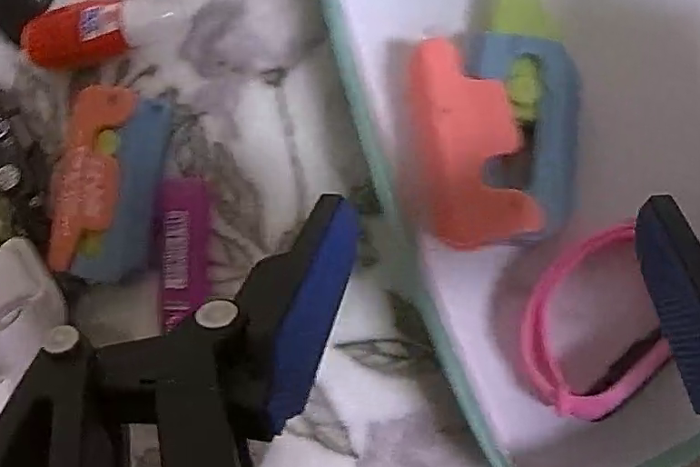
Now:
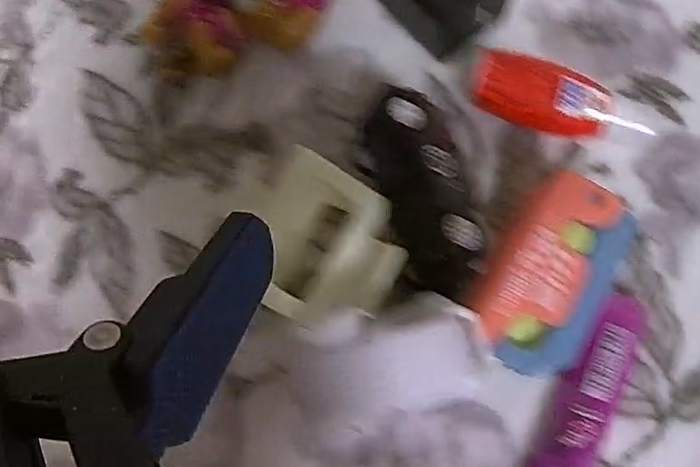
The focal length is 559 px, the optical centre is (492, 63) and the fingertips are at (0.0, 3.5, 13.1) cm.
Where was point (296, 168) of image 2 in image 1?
out of view
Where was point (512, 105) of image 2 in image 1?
[55, 55]
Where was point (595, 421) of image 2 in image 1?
[181, 311]
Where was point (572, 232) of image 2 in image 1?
[103, 139]
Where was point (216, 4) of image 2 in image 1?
out of view
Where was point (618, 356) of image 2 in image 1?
[183, 239]
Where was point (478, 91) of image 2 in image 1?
[33, 57]
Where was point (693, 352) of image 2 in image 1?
[278, 210]
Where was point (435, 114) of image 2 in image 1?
out of view
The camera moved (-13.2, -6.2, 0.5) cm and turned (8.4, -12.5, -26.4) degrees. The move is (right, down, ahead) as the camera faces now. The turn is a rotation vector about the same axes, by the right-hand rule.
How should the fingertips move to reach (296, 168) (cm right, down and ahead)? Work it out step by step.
Same point in image 1: out of view, so can't triangulate
Depth by eye ~ 16.9 cm
Right of the camera ~ -6.3 cm
Down from the camera ~ 3.4 cm
Offset = (right, down, depth) - fingertips = (-6.3, 3.4, 16.9) - (0.0, 3.5, 13.1) = (-6.3, -0.1, 3.8) cm
If I closed now, would that point be between the fingertips? no
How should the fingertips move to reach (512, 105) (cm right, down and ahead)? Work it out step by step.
Same point in image 1: (55, 55)
Lens distortion: too large to triangulate
Depth by eye ~ 21.0 cm
Right of the camera = (x - centre x) * depth / focal length = (512 - 492) * 21.0 / 559 = 0.8 cm
Down from the camera = (y - centre y) * depth / focal length = (105 - 63) * 21.0 / 559 = 1.6 cm
Offset = (right, down, depth) - fingertips = (0.8, 1.6, 21.0) - (0.0, 3.5, 13.1) = (0.8, -1.9, 7.9) cm
If I closed now, would that point be between the fingertips? no
